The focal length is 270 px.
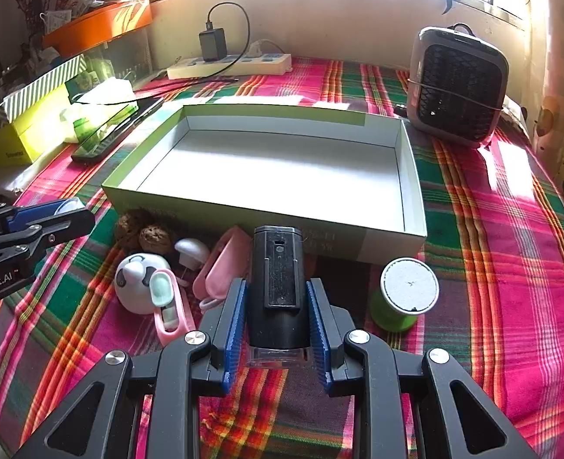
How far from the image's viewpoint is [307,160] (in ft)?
0.80

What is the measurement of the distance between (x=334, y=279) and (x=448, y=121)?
0.23 meters

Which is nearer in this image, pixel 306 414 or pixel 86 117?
pixel 306 414

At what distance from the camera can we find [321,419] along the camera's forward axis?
11.2 cm

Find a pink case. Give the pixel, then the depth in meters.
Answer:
[218, 270], 0.147 meters

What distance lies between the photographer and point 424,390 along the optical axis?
61 mm

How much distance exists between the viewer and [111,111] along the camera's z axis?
13.38 inches

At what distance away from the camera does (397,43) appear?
419 millimetres

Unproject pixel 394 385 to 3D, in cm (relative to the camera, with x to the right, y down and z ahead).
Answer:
(2.9, 4.1, 5.7)

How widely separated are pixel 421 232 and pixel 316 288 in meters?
0.08

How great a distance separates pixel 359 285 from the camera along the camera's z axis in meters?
0.16

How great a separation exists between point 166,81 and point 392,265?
558 mm

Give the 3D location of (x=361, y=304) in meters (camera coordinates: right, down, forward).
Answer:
(0.049, 0.046, 0.155)

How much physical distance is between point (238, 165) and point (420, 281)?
18.5 cm

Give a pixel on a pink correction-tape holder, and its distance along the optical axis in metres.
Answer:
(171, 310), 0.135 metres

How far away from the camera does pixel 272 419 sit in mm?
114

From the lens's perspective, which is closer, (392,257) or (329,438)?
(329,438)

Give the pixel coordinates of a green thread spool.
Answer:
(405, 292)

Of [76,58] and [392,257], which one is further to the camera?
[76,58]

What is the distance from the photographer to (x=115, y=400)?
47 mm

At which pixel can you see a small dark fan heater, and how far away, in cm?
(457, 87), 21.3 cm

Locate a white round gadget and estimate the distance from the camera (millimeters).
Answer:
(135, 280), 147 millimeters
